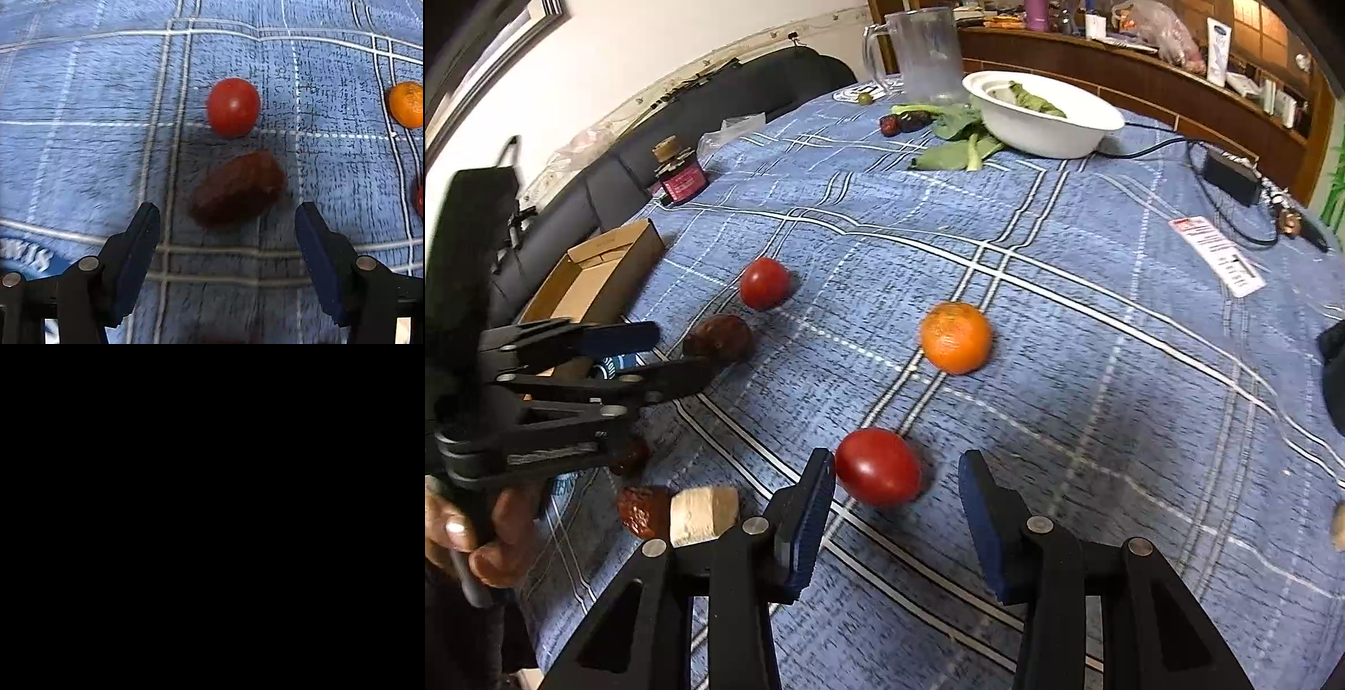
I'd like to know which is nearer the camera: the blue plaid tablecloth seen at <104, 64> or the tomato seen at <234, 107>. the tomato
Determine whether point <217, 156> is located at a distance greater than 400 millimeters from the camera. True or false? false
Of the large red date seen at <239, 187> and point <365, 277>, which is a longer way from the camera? the large red date seen at <239, 187>
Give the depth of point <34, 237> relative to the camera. about 137 millimeters
